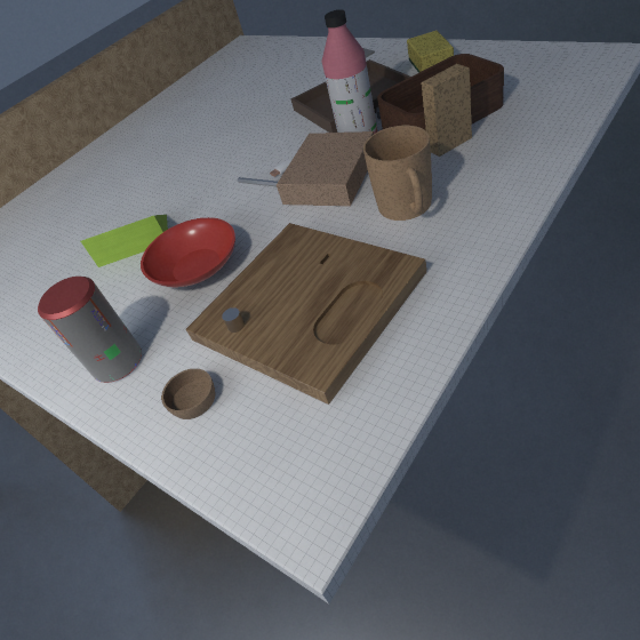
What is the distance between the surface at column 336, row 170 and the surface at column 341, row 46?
0.178 m
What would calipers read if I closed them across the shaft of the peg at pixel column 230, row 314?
0.021 m
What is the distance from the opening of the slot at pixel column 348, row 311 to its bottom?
0.006 m
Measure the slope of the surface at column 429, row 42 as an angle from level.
0°
